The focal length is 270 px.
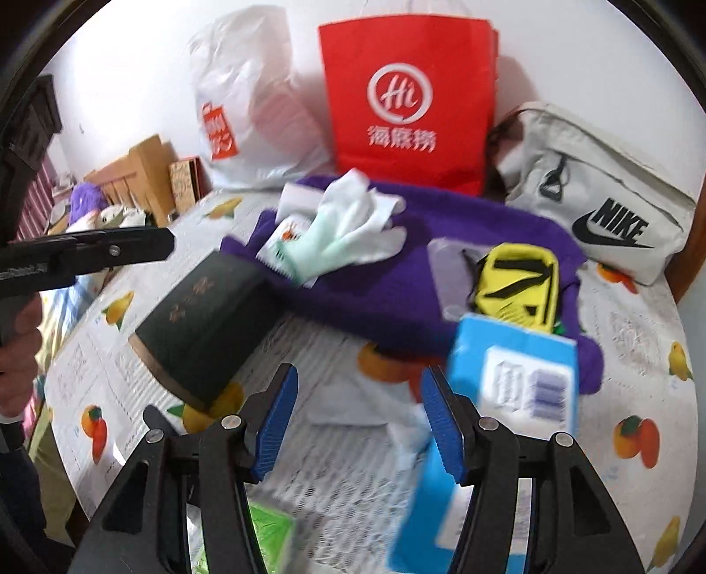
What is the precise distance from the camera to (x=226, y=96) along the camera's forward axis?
0.27 m

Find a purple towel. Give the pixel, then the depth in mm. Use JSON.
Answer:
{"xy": [375, 305], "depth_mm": 203}

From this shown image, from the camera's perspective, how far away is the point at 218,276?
0.20m

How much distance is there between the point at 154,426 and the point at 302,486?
147mm

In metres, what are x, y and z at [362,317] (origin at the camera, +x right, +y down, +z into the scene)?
(0.002, 0.013, 0.206)

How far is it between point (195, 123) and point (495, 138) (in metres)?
0.76

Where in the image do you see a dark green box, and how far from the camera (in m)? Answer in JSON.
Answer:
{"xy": [208, 327], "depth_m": 0.172}

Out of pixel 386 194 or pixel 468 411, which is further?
pixel 386 194

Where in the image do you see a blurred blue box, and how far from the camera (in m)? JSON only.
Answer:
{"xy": [508, 384], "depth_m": 0.129}

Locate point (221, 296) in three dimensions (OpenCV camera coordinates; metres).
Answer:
(-0.103, -0.003, 0.186)

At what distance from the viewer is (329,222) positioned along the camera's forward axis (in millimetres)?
253

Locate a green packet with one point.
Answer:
(269, 534)

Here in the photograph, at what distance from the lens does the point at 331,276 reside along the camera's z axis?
0.27 m

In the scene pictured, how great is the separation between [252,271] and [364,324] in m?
0.10

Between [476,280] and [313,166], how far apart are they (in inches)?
12.39

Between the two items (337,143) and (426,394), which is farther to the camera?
(337,143)

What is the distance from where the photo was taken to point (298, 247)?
0.23 m

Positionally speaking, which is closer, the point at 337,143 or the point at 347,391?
the point at 347,391

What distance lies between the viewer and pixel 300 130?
35.3 cm

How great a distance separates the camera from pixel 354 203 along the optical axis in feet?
0.83

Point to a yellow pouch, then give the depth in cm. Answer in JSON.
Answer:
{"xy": [516, 283], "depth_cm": 21.0}

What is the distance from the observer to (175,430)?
0.570 feet
